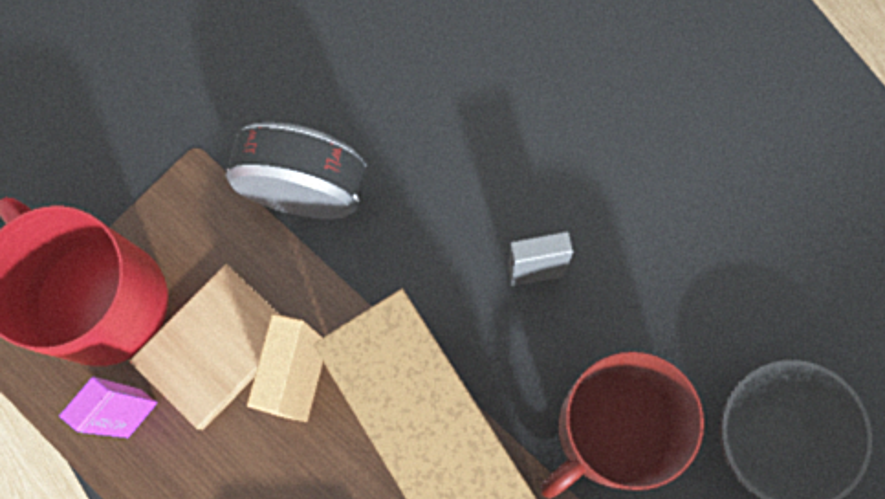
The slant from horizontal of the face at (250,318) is 0 degrees.
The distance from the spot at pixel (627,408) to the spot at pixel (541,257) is 12.0 cm.
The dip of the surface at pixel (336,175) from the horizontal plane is 50 degrees.
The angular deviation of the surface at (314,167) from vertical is 61 degrees.
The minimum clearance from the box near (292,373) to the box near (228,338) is 0.4 cm.
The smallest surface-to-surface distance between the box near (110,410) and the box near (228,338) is 0.9 cm.
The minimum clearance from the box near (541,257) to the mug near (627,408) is 6.8 cm.
